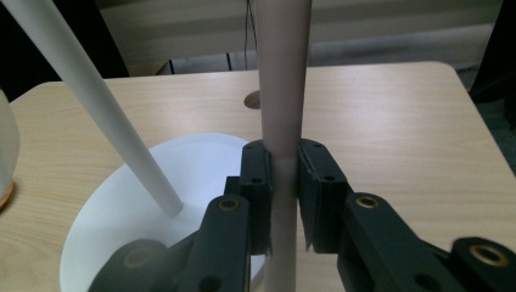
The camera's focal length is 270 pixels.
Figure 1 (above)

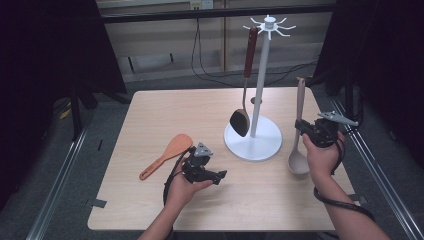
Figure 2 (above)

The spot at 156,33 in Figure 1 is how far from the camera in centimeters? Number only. 153.0
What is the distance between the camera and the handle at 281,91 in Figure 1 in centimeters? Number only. 8.5
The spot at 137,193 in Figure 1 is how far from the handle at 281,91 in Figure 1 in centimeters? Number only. 23.8
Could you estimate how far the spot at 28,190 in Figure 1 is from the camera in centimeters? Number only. 32.5
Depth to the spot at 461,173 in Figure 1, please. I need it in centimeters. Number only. 22.9
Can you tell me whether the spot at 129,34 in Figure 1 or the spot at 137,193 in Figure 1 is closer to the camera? spot at 137,193 in Figure 1
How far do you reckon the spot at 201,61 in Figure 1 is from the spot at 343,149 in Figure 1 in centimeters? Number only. 195.9
